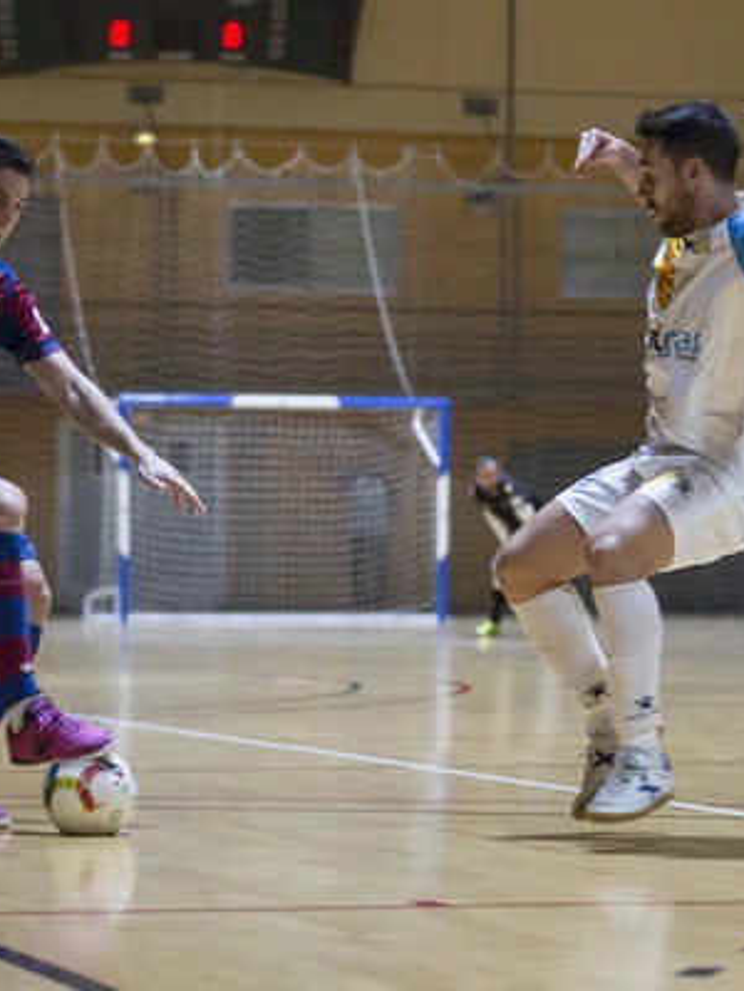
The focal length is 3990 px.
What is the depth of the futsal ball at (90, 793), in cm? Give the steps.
Opposite edges: (42, 793), (137, 793)
Physical size ≈ 23.9 cm
Size in pixels = 137 - 42 = 95 px
Depth = focal length * physical size / size in pixels = 3990 * 23.9 / 95 = 1003.8 cm
